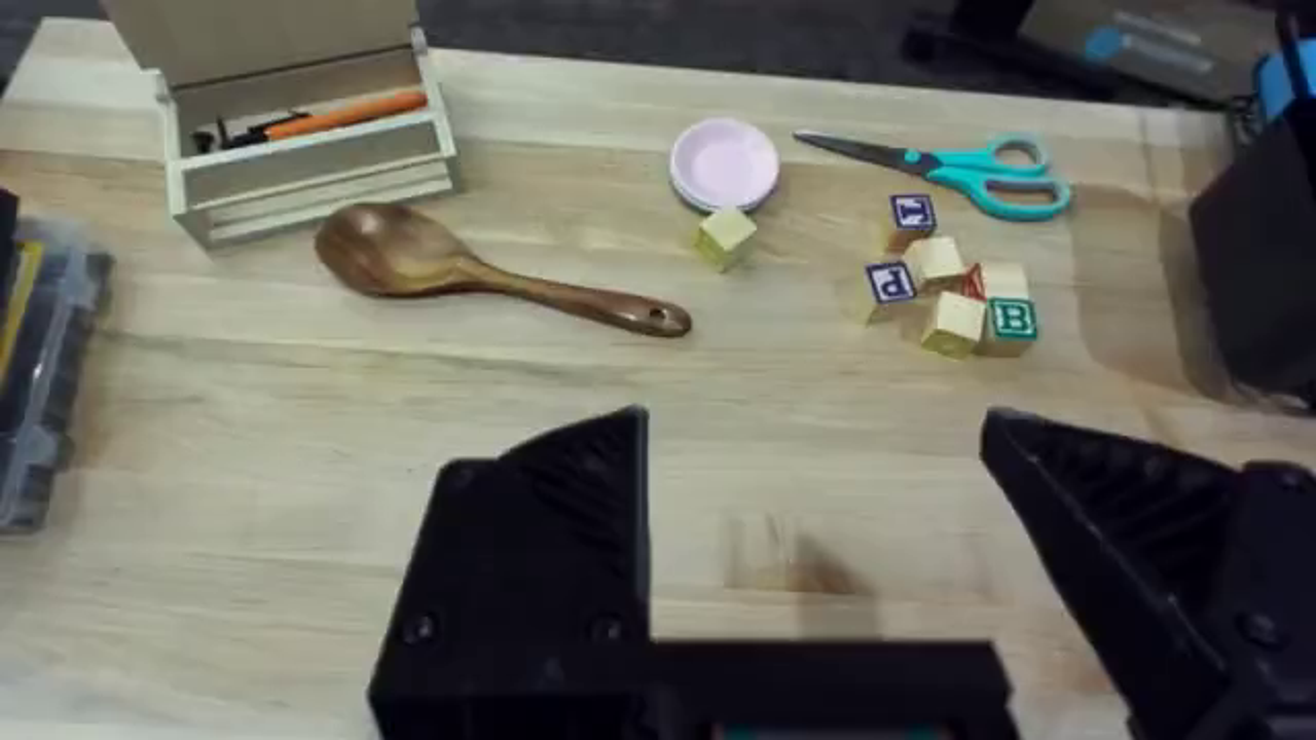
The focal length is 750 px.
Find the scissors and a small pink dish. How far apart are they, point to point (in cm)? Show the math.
Scissors: at (971, 171), depth ≈ 56.9 cm
Small pink dish: at (724, 153), depth ≈ 56.9 cm
Gap across the image ≈ 18.8 cm
Depth gap = 56.9 - 56.9 = 0.0 cm
Straight-line distance = sqrt(gap across the image^2 + depth gap^2) = sqrt(18.8^2 + 0.0^2) = 18.8 cm
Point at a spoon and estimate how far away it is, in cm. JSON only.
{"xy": [385, 247], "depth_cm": 50.8}
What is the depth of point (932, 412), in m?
0.499
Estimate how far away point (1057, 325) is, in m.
0.531
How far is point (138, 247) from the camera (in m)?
0.521
